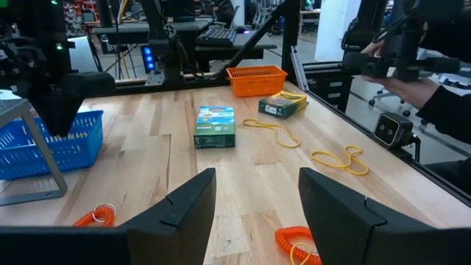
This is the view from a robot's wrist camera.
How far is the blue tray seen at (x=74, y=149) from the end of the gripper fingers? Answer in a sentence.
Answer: It measures 35.3 cm.
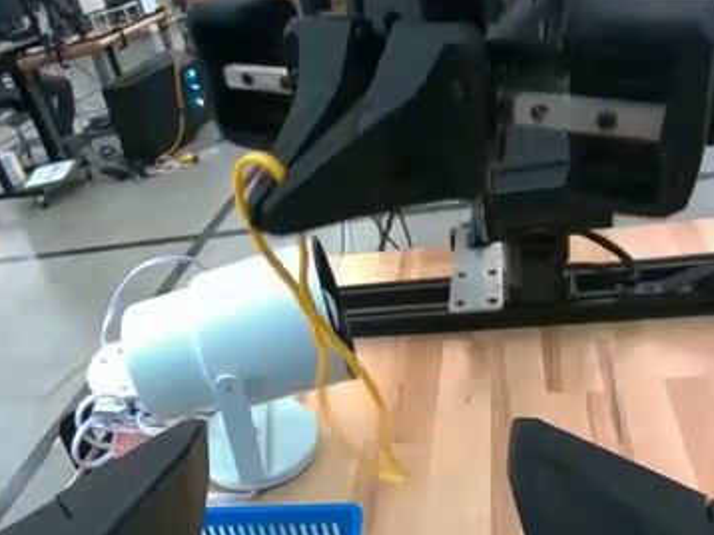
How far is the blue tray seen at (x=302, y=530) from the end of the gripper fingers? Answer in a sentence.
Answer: It measures 32.2 cm.
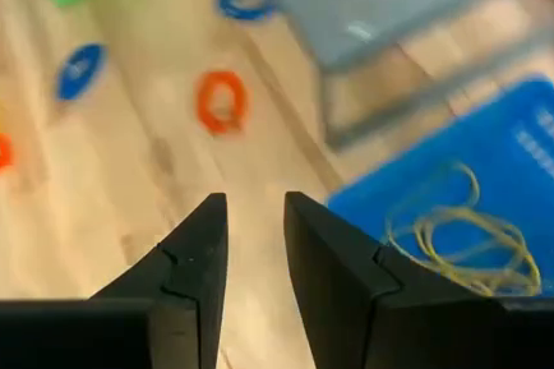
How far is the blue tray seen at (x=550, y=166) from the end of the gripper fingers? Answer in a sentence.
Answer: It measures 25.4 cm.
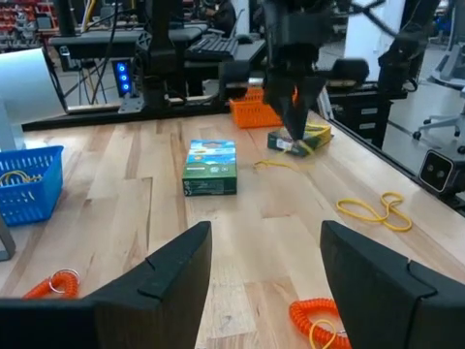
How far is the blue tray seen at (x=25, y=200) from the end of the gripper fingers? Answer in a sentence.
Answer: It measures 35.6 cm.
